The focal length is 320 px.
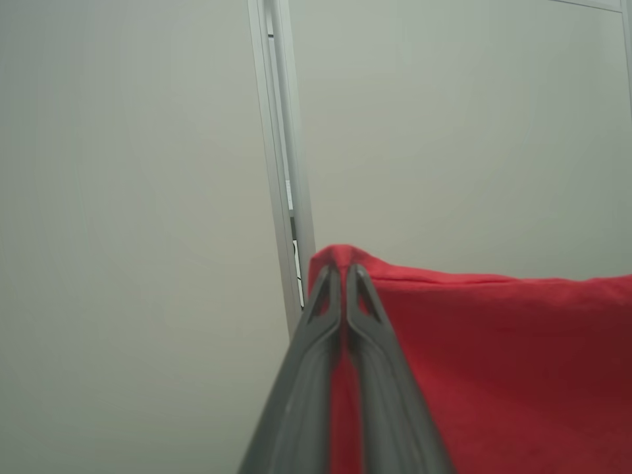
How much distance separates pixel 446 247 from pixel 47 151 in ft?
2.50

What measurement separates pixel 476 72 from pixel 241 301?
74.1 centimetres

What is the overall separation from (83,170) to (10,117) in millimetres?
128

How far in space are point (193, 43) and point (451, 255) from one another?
667 mm

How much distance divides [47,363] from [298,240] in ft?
1.51

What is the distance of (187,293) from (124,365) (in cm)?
15.5

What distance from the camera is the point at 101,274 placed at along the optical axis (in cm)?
55.6

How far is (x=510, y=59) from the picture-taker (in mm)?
759

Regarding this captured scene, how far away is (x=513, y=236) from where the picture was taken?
76.2 centimetres

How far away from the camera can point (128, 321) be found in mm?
564

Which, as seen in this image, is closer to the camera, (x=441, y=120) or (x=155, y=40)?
(x=155, y=40)

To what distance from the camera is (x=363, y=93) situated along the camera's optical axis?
2.231 ft

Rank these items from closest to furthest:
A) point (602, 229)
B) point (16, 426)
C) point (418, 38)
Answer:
point (16, 426) < point (418, 38) < point (602, 229)

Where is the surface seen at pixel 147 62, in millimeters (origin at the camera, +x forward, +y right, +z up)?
(580, -286, 298)

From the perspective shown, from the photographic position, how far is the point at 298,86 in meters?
0.65

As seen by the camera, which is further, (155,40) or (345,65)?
(345,65)

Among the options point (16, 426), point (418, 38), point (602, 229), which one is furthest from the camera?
point (602, 229)

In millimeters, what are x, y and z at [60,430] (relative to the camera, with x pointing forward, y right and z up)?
(534, -420, -319)

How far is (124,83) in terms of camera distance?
570 millimetres

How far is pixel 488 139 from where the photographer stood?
2.453 feet

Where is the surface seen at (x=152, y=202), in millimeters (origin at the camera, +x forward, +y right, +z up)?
(578, -278, 59)

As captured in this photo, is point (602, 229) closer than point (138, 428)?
No

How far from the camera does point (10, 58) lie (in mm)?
529
